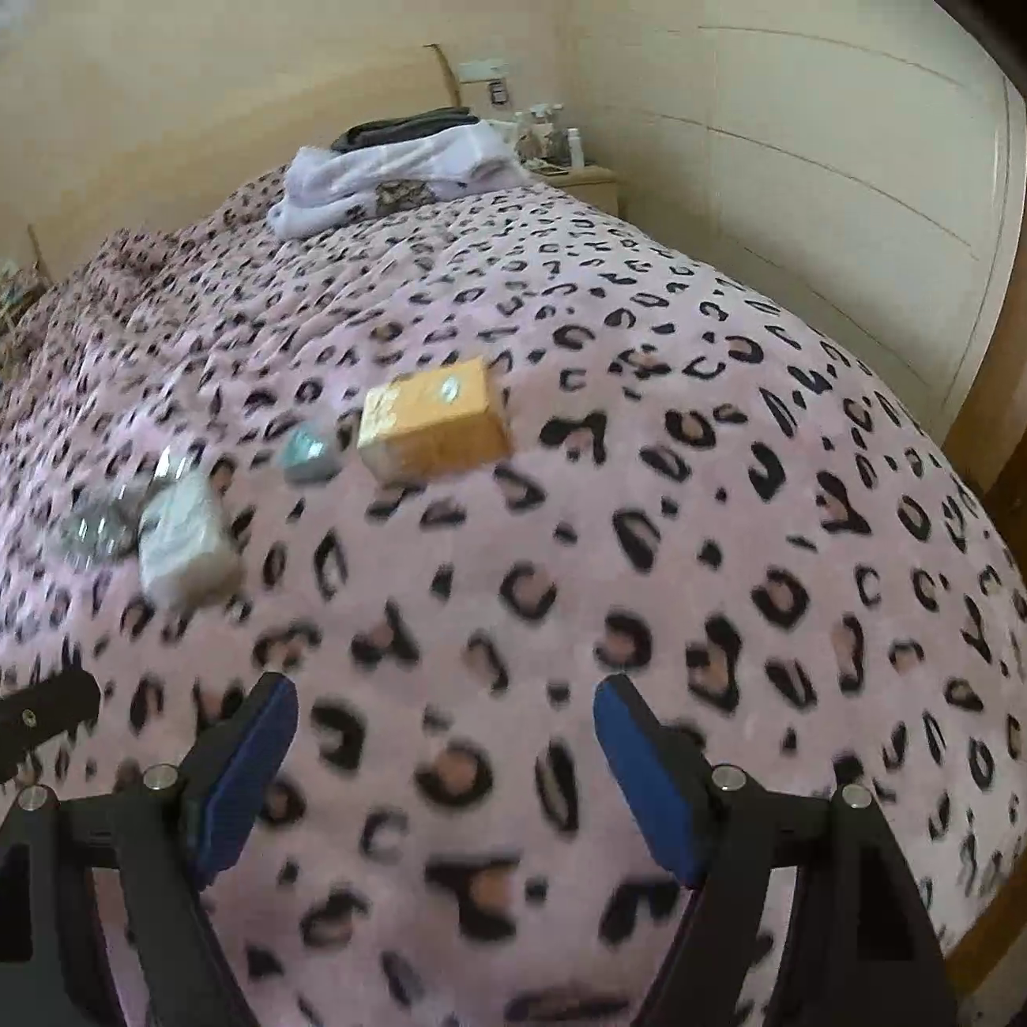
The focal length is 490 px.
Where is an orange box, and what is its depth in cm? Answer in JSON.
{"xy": [437, 422], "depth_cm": 26.2}
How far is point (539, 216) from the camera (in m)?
0.596
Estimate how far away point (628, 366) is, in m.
0.317
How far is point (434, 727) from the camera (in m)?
0.220
